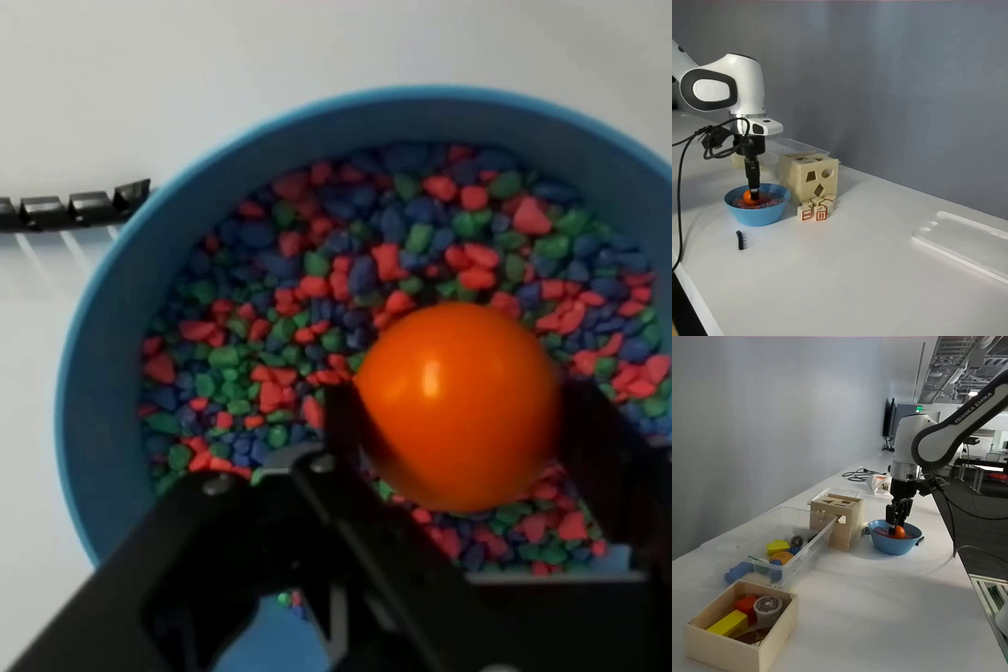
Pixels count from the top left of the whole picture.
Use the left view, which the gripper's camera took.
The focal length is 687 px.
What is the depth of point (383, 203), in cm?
16.9
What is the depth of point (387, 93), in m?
0.139
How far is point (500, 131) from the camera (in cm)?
15.1
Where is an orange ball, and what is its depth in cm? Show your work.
Pixel: (458, 367)
Edges: (431, 306), (500, 504)
Apparent size = √((500 − 431)² + (504 − 306)²) = 210 px
Real size ≈ 4.9 cm
Distance from the camera = focal length × real size / apparent size = 687 × 4.9 / 210 = 16.0 cm
